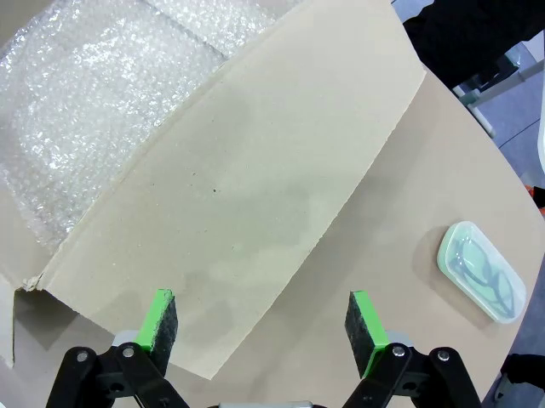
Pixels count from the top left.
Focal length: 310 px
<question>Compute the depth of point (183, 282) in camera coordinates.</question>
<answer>approximately 16 centimeters</answer>
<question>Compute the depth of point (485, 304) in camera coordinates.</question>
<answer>approximately 27 centimeters</answer>
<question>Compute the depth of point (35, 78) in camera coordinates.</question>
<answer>approximately 21 centimeters</answer>
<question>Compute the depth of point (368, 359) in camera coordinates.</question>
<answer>approximately 10 centimeters</answer>
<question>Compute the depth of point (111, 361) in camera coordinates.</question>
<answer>approximately 8 centimeters</answer>
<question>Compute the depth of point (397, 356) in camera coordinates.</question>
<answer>approximately 9 centimeters</answer>
